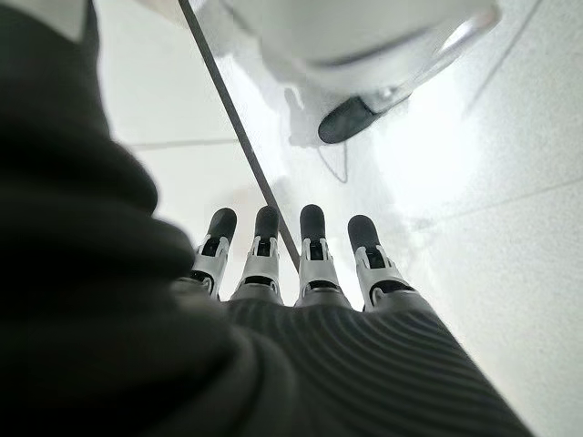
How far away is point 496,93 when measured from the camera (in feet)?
1.428

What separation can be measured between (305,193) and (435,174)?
0.819ft

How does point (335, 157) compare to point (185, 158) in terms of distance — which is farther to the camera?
point (335, 157)

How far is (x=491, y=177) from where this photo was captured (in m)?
0.467

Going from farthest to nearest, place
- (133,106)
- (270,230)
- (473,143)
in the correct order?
1. (473,143)
2. (133,106)
3. (270,230)

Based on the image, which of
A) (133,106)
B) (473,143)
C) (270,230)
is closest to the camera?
(270,230)

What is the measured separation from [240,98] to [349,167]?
28.2 cm

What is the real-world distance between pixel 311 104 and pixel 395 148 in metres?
0.192

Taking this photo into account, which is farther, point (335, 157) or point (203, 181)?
point (335, 157)

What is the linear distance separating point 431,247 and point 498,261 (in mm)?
111

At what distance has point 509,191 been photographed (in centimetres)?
46.2

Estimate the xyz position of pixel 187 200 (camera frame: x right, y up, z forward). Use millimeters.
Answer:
(-112, 27, 369)

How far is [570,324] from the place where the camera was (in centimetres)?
47.1

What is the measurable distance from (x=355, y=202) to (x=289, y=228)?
156 mm

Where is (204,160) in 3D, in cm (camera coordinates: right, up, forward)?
(-10.3, 9.5, 42.9)

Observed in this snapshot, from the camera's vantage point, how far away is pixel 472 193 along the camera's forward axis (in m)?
0.484

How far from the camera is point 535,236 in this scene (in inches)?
18.25

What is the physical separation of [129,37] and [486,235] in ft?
2.172

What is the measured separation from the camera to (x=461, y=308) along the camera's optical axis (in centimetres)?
54.4

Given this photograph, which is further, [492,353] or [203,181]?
[492,353]

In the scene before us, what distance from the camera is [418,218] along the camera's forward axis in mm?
532

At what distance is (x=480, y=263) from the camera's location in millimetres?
508

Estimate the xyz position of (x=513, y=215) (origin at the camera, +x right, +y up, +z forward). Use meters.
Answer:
(0.422, 0.009, 0.468)
